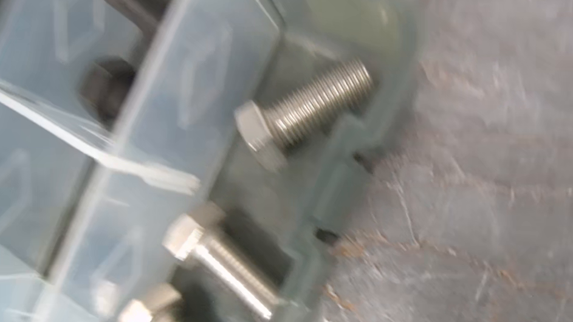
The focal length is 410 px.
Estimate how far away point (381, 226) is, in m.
0.156
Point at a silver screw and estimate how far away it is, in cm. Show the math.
Position in the image: (272, 128)
Edge pixels: (249, 147), (354, 59)
Span in pixels = √((354 - 249)² + (147 - 59)²) = 137 px
Physical span ≈ 4.8 cm
Distance = focal length × physical span / span in pixels = 410 × 4.8 / 137 = 14.4 cm
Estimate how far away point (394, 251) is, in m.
0.154
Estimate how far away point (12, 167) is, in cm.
16.2
